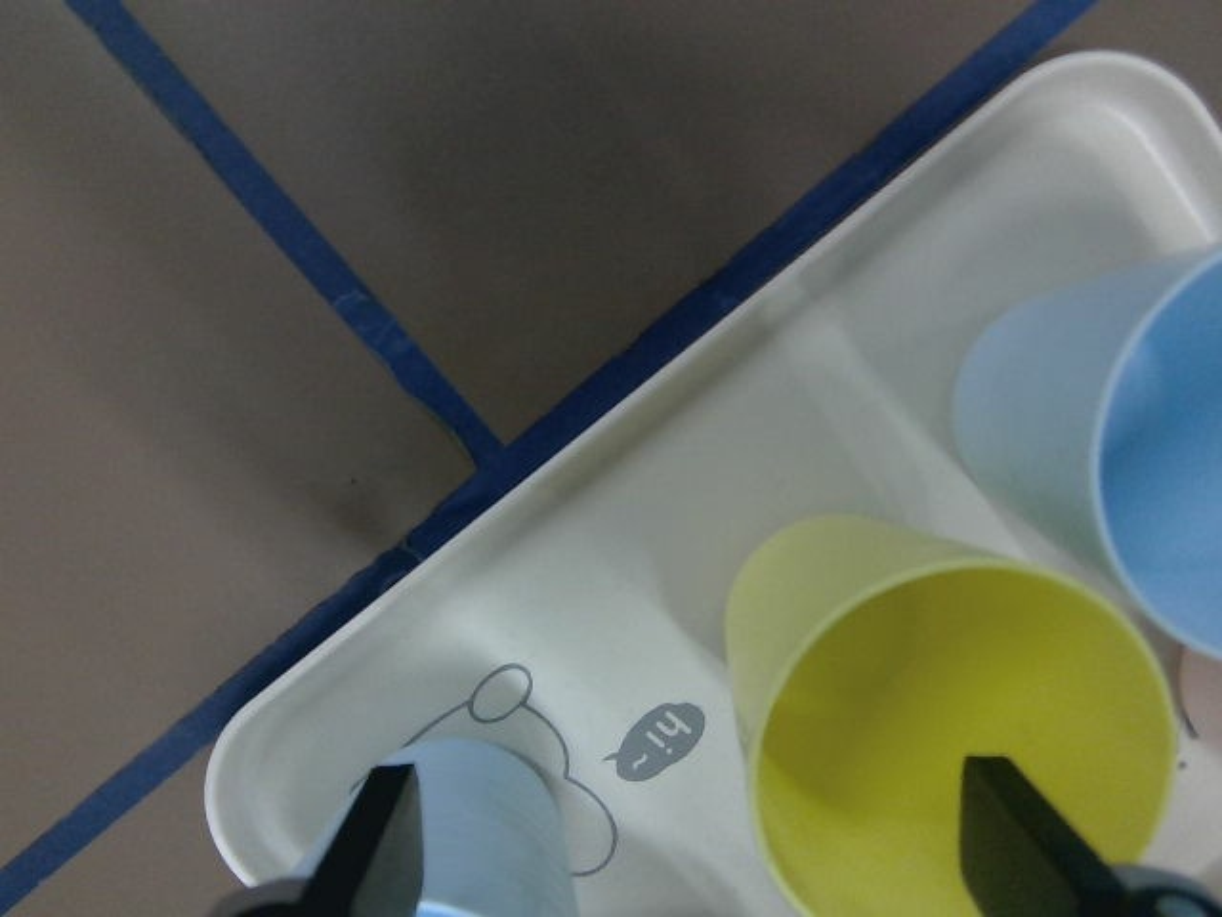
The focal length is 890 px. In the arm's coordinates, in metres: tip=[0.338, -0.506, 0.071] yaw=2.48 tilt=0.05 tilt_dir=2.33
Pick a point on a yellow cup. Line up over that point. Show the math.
Yellow cup: pixel (892, 650)
Where the gripper would land: (651, 648)
Gap right in the picture ≈ 0.061 m
Gap up in the picture ≈ 0.000 m
Picture right, in the arm's axes = (cos(yaw), sin(yaw)) = (cos(2.48), sin(2.48)) = (-0.789, 0.614)
Picture up, in the arm's axes = (-sin(yaw), cos(yaw)) = (-0.614, -0.789)
Move = gap right × picture right + gap up × picture up = 0.061 × (-0.789, 0.614) + 0.000 × (-0.614, -0.789) = (-0.048, 0.037) m
New position = tip + move = (0.338, -0.506) + (-0.048, 0.037) = (0.290, -0.469) m
Distance to move = √((-0.048)² + 0.037²) = 0.061 m
Lined up before moving (within 0.02 m)? 0.061 ≥ 0.02, so no
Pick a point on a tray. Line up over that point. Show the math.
Tray: pixel (558, 635)
Where the gripper would land: (651, 648)
Gap right in the picture ≈ -0.024 m
Gap up in the picture ≈ 0.005 m
Picture right, in the arm's axes = (cos(yaw), sin(yaw)) = (cos(2.48), sin(2.48)) = (-0.789, 0.614)
Picture up, in the arm's axes = (-sin(yaw), cos(yaw)) = (-0.614, -0.789)
Move = gap right × picture right + gap up × picture up = -0.024 × (-0.789, 0.614) + 0.005 × (-0.614, -0.789) = (0.016, -0.019) m
New position = tip + move = (0.338, -0.506) + (0.016, -0.019) = (0.354, -0.525) m
Distance to move = √(0.016² + (-0.019)²) = 0.025 m
Lined up before moving (within 0.02 m)? 0.025 ≥ 0.02, so no
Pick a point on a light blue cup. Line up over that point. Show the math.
Light blue cup: pixel (1089, 392)
Where the gripper would land: (651, 648)
Gap right in the picture ≈ 0.068 m
Gap up in the picture ≈ 0.068 m
Picture right, in the arm's axes = (cos(yaw), sin(yaw)) = (cos(2.48), sin(2.48)) = (-0.789, 0.614)
Picture up, in the arm's axes = (-sin(yaw), cos(yaw)) = (-0.614, -0.789)
Move = gap right × picture right + gap up × picture up = 0.068 × (-0.789, 0.614) + 0.068 × (-0.614, -0.789) = (-0.095, -0.012) m
New position = tip + move = (0.338, -0.506) + (-0.095, -0.012) = (0.243, -0.518) m
Distance to move = √((-0.095)² + (-0.012)²) = 0.096 m
Lined up before moving (within 0.02 m)? 0.096 ≥ 0.02, so no
